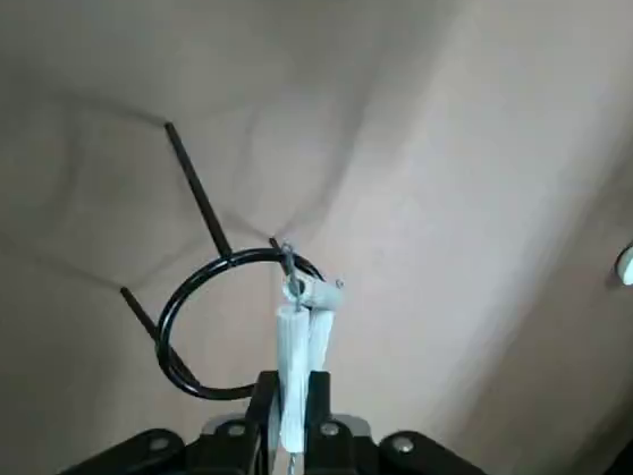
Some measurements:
Query: distance camera the clay triangle
Use inches.
Result: Approximately 5.5 inches.
Query: Please give distance of pixel (42, 98) from pixel (470, 76). Use inches.
Result: Approximately 11.5 inches.
Query: Point to a tripod, then give the depth in inches.
Result: (220, 320), 13.5 inches
